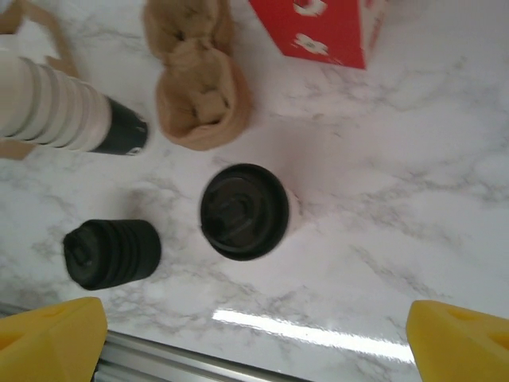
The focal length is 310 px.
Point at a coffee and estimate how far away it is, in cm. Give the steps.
Location: (245, 211)
Endpoints: (244, 164), (244, 260)
Span in the image = 260 - 164 = 96 px
Real span ≈ 8.6 cm
Depth = focal length · real span / span in the image = 310 · 8.6 / 96 = 27.8 cm
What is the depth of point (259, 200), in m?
0.27
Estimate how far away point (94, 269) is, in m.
0.37
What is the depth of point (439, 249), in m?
0.32
